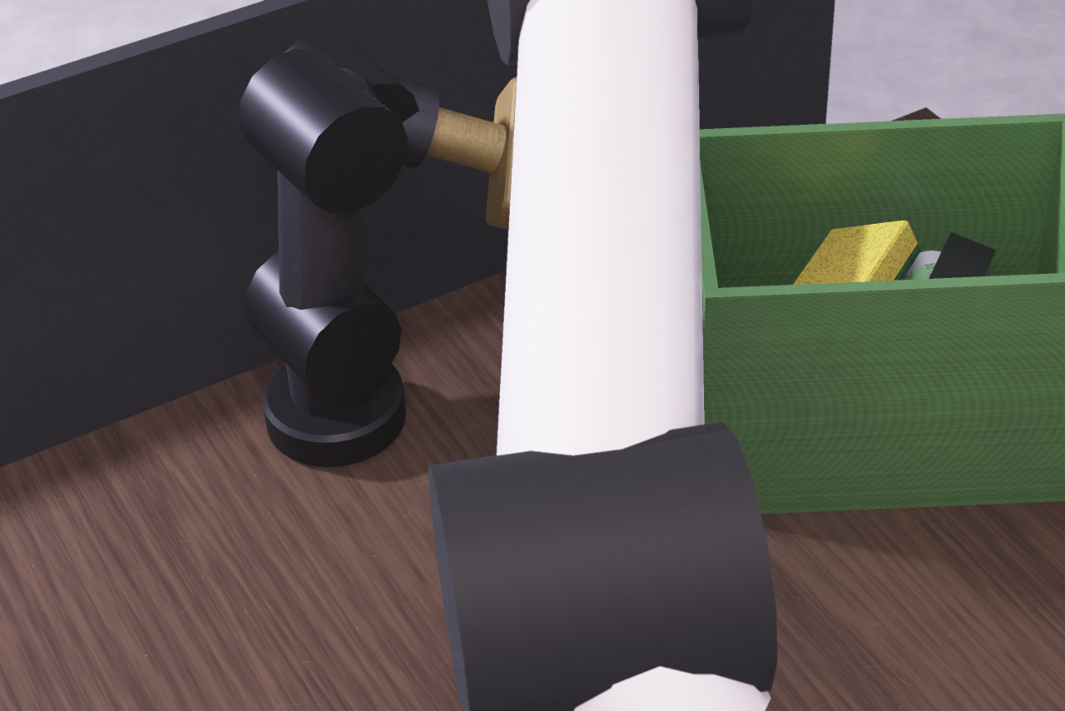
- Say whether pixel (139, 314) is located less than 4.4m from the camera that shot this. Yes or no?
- Yes
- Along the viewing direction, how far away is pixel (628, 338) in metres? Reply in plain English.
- Approximately 0.79m.
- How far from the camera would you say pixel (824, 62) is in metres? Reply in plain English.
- Looks like 2.06m.
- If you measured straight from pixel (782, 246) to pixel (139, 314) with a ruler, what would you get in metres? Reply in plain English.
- My estimate is 0.59m.
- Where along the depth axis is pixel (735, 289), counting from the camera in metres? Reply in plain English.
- Roughly 1.39m.
